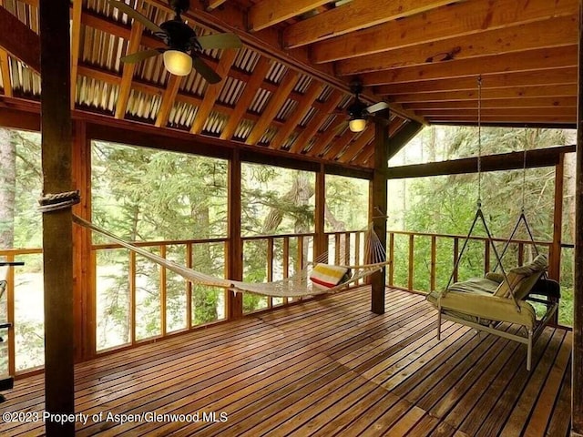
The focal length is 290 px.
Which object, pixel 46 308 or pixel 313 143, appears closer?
pixel 46 308

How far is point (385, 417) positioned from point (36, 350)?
588cm

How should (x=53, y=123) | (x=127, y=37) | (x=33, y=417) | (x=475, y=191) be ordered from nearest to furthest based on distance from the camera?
(x=53, y=123) → (x=33, y=417) → (x=127, y=37) → (x=475, y=191)

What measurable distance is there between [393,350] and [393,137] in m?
3.46

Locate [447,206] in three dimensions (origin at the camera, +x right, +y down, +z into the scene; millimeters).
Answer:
(4413, -347, 8078)

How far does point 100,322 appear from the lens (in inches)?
221

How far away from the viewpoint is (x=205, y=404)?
6.91ft

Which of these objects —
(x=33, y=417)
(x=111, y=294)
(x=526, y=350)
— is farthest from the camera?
(x=111, y=294)

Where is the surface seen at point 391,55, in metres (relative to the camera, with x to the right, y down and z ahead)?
(0.96, -1.57, 2.75)

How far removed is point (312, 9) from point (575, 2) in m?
1.61

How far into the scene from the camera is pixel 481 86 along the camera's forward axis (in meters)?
2.93

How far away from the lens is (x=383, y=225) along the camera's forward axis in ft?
12.8

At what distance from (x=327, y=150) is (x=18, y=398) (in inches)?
174

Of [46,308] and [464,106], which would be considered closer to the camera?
[46,308]

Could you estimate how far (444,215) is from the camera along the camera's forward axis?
8164mm

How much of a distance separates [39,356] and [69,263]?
523 centimetres

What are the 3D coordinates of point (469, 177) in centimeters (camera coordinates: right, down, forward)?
(460, -107, 739)

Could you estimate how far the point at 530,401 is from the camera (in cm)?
216

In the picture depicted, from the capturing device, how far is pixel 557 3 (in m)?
1.75

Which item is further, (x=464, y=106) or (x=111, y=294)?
(x=111, y=294)

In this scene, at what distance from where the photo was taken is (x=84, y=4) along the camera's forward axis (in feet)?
7.00

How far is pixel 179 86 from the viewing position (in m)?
2.95

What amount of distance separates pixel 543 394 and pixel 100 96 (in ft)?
14.9
